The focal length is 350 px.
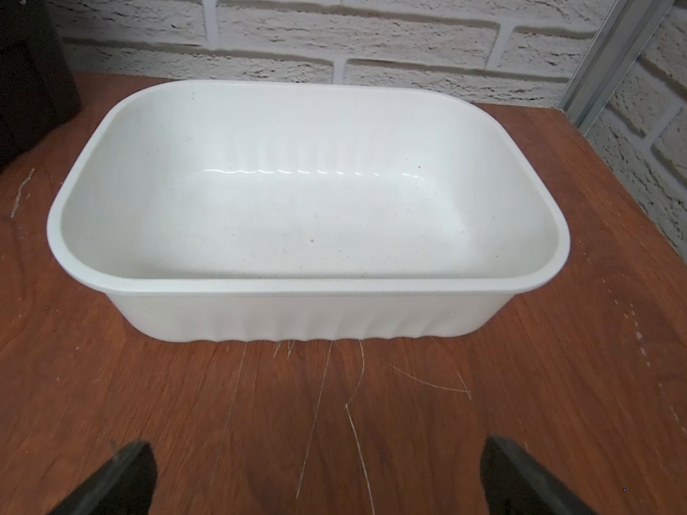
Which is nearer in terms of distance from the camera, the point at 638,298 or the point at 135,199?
the point at 135,199

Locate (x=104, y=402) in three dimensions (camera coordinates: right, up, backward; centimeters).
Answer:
(-11.2, -6.3, -15.4)

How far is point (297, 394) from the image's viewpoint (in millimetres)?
170

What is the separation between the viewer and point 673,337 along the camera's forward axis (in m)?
0.223

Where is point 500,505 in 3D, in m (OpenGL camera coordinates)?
(0.041, -0.062, -0.094)

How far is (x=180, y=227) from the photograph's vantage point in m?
0.228

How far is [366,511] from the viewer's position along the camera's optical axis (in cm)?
14.5

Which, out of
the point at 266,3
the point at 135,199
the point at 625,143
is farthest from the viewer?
the point at 625,143

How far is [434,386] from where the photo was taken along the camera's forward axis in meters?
0.183

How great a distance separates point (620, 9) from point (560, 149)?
157mm

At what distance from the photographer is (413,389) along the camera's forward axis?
0.590 ft

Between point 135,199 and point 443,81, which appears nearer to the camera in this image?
point 135,199

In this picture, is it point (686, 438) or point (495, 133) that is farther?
point (495, 133)

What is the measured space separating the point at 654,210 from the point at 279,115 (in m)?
0.369

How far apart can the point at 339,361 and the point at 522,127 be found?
30.1 cm

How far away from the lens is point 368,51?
1.256ft

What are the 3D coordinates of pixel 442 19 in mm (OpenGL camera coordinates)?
(100, 227, -367)

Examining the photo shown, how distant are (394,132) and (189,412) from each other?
0.224 metres

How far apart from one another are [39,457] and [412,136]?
281mm

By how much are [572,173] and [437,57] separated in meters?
0.183

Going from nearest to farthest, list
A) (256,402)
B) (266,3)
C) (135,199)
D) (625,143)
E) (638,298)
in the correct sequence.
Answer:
1. (256,402)
2. (135,199)
3. (638,298)
4. (266,3)
5. (625,143)

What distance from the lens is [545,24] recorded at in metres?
0.375

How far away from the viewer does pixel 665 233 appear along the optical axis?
35.0 centimetres
